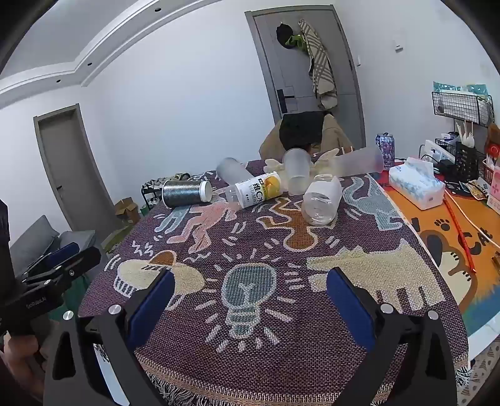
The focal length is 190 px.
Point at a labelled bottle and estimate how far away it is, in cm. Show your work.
Pixel: (261, 188)
Opposite edges: (227, 200), (280, 182)
Apparent size = sqrt((280 - 227)^2 + (200 - 182)^2) = 56 px
Physical size ≈ 13.3 cm
Depth = focal length * physical size / apparent size = 190 * 13.3 / 56 = 45.1 cm
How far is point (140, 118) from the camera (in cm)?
175.0
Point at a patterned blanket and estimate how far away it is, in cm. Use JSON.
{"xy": [250, 329], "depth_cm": 20.0}
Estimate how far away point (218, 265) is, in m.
0.31
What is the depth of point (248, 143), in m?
1.82
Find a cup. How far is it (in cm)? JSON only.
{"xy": [296, 158], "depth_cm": 51.0}
